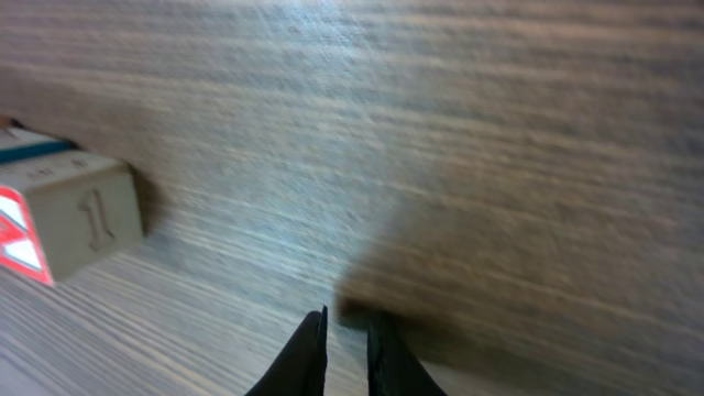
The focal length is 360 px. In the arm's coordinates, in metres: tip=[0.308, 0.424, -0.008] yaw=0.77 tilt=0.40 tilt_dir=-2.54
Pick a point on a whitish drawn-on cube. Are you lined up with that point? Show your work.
Whitish drawn-on cube: pixel (69, 212)
Spot straight below the gripper: (354, 316)
Offset right in the picture ≈ -0.080 m
Offset up in the picture ≈ 0.026 m
Picture right, in the arm's axes = (cos(yaw), sin(yaw)) = (cos(0.77), sin(0.77)) = (0.718, 0.696)
Picture up, in the arm's axes = (-sin(yaw), cos(yaw)) = (-0.696, 0.718)
Move = offset right * picture right + offset up * picture up = -0.080 * (0.718, 0.696) + 0.026 * (-0.696, 0.718) = (-0.076, -0.037) m
Goal = tip + move = (0.308, 0.424) + (-0.076, -0.037) = (0.232, 0.387) m
Length of the move = sqrt((-0.076)^2 + (-0.037)^2) = 0.085 m
Lined up (within 0.02 m)? 0.085 >= 0.02, so no
